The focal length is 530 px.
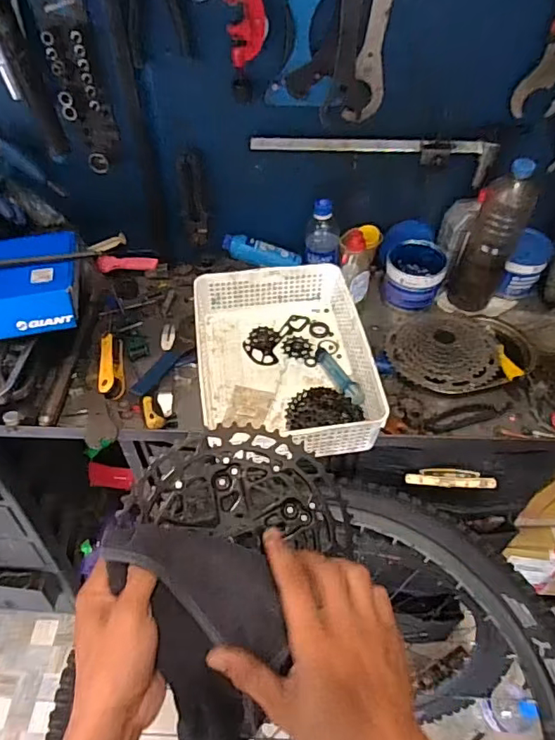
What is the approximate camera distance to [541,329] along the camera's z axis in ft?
3.100

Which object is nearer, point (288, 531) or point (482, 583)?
point (288, 531)

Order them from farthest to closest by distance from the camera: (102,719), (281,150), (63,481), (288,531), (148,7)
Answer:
(63,481) → (281,150) → (148,7) → (288,531) → (102,719)

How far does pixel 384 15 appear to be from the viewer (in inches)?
29.73

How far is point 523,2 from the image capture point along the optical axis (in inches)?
28.94

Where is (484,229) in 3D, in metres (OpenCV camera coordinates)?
(0.330, -0.224, 0.868)

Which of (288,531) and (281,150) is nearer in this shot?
(288,531)

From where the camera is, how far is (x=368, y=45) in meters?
0.778

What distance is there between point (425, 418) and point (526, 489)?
0.912ft

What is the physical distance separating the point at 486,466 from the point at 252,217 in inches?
23.31

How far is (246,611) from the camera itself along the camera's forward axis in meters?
0.401

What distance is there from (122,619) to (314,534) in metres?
0.169

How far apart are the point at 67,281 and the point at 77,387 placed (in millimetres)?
188

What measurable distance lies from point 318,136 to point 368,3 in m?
0.182

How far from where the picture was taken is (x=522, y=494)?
939mm

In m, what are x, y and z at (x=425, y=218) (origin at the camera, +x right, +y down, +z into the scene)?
(0.260, -0.267, 0.954)

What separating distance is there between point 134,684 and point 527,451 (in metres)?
0.710

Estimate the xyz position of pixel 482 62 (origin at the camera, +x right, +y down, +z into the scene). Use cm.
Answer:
(29.5, -44.3, 79.1)

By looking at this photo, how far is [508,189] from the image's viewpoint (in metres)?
0.819

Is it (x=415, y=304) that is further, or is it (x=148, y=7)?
(x=415, y=304)

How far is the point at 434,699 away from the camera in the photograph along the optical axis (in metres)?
1.119

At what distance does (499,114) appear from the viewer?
83.6 centimetres

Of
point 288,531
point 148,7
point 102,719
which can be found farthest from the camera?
point 148,7
